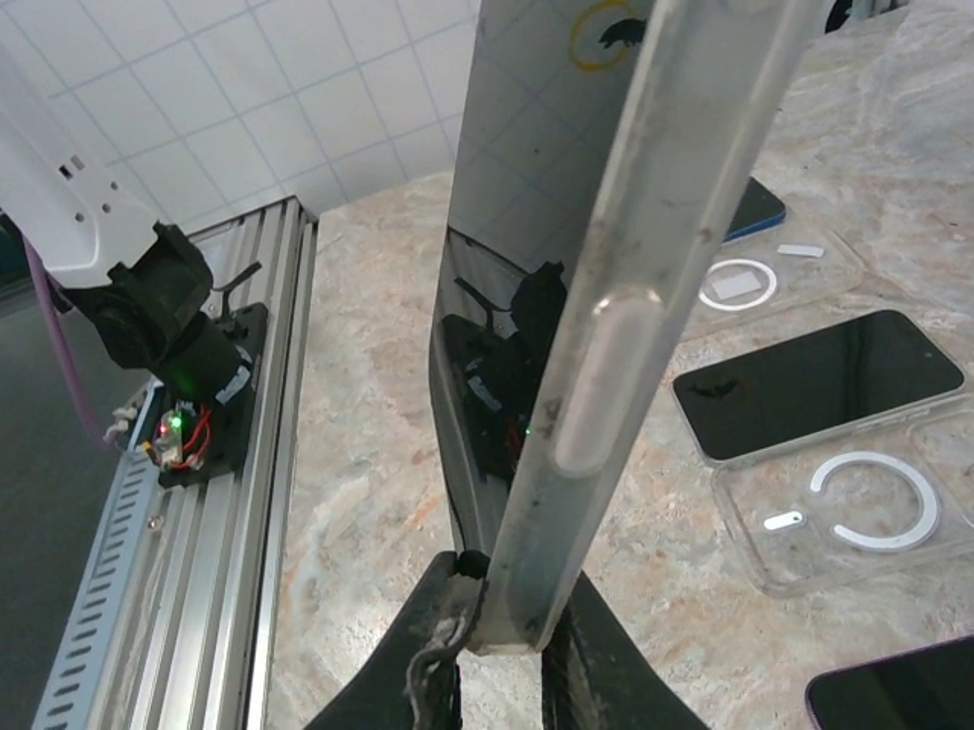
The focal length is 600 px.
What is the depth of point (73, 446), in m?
0.532
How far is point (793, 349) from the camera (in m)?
0.368
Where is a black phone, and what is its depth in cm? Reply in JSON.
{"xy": [822, 380], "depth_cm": 34.7}
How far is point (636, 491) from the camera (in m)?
0.344
